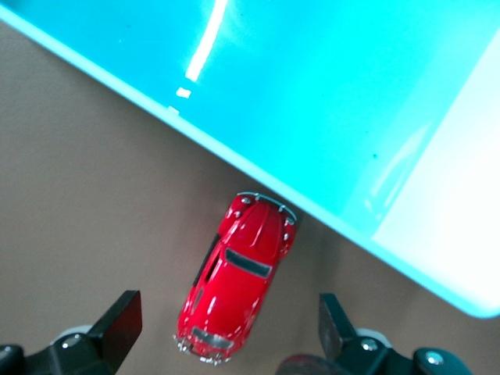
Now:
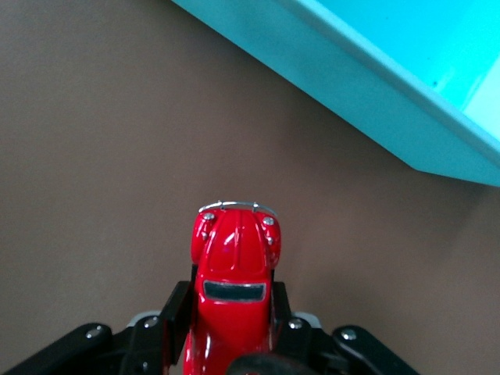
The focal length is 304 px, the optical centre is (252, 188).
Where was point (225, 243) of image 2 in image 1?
moved
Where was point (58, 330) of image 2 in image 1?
out of view
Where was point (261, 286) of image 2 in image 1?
moved
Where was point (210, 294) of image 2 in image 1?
moved
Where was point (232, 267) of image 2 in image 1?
moved
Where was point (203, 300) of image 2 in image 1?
moved
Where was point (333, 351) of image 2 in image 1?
on the gripper
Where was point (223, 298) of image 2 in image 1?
moved
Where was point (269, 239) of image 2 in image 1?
moved
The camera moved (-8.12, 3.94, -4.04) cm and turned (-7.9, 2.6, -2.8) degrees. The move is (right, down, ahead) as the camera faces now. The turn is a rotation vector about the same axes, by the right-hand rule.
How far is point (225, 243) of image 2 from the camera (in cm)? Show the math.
Match in image 1: it moved, so can't triangulate
Depth ~ 13.5 cm
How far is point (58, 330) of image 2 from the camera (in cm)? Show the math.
Match in image 1: out of view, so can't triangulate
Depth ~ 19.7 cm
